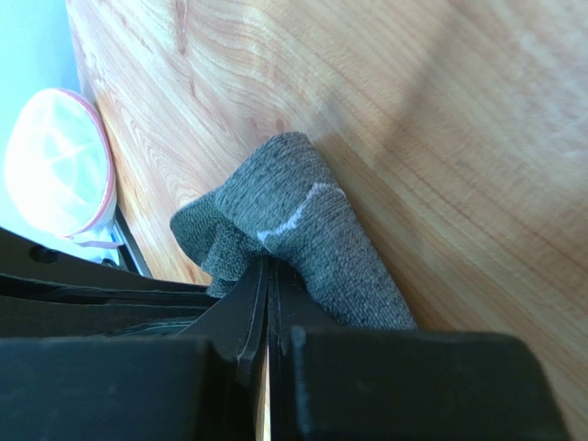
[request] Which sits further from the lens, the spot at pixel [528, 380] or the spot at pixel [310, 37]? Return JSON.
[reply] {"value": "spot at pixel [310, 37]"}
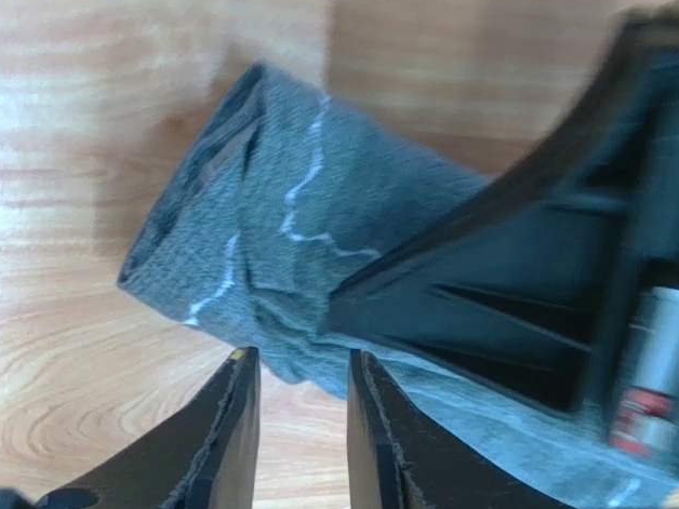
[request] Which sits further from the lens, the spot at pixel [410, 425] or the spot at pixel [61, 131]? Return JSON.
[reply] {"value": "spot at pixel [61, 131]"}
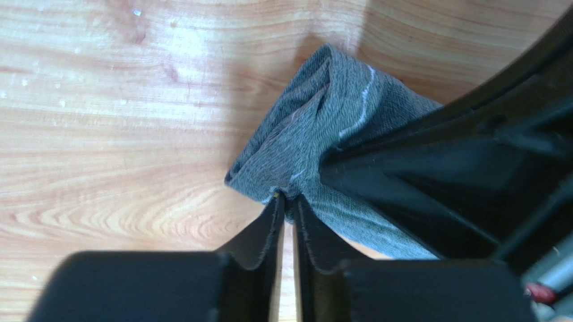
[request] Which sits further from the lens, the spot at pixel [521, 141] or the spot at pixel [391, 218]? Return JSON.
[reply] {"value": "spot at pixel [391, 218]"}
